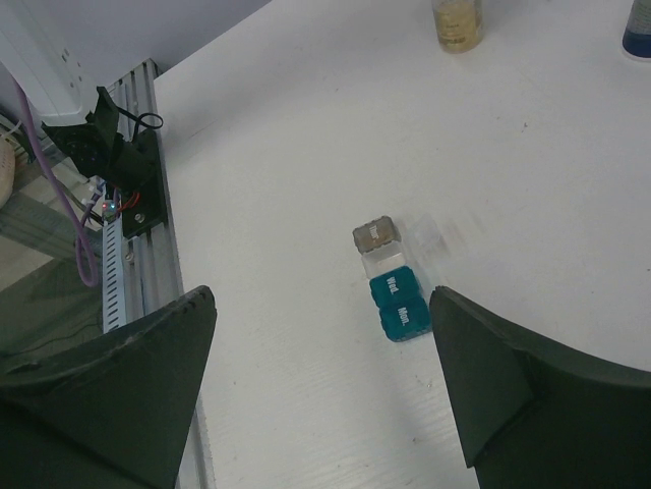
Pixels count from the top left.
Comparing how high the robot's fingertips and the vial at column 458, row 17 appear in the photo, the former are lower.
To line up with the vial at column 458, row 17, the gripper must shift right.
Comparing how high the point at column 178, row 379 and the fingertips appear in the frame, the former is lower.
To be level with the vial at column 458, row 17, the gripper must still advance 37.8 centimeters.
